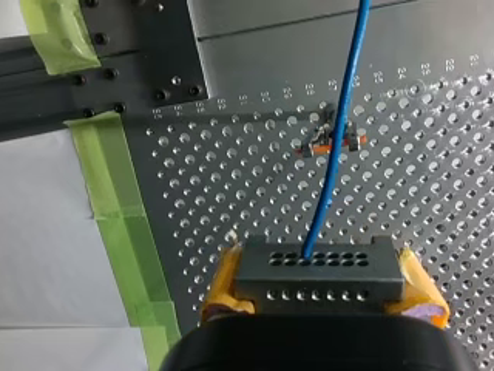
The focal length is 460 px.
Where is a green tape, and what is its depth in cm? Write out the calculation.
Pixel: (54, 20)
Edges: (33, 42), (84, 24)
Apparent size = √((84 - 33)² + (42 - 24)²) = 54 px
Physical size ≈ 4.8 cm
Depth = focal length × physical size / apparent size = 460 × 4.8 / 54 = 40.9 cm
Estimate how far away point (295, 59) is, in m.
0.400
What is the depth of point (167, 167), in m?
0.435
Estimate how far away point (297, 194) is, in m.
0.435
